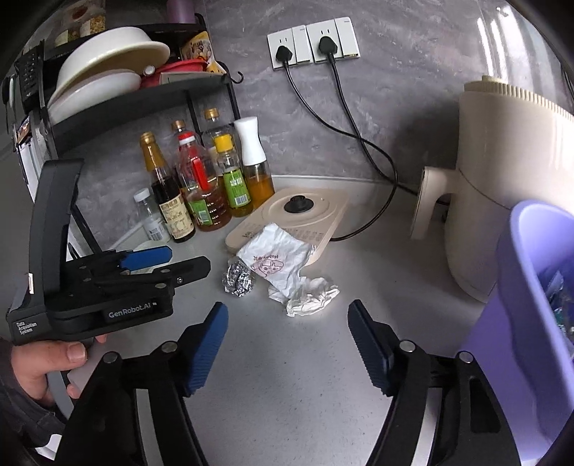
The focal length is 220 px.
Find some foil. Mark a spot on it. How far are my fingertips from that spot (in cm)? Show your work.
Where the fingertips would meet: at (288, 306), depth ≈ 12.9 cm
Foil: at (237, 277), depth ≈ 28.5 cm
Ahead = object depth − fingertip depth = 28.5 − 12.9 = 15.6 cm
Right of the fingertips ≈ -6.7 cm
Down from the fingertips ≈ 0.6 cm
Straight-line distance = √(ahead² + right² + down²) = √(15.6² + (-6.7)² + 0.6²) = 17.0 cm
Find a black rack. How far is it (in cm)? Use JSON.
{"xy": [143, 93], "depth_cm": 23.3}
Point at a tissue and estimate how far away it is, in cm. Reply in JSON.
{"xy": [310, 295], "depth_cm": 25.3}
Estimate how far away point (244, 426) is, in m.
0.155
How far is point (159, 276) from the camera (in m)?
0.129
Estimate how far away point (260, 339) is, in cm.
23.8
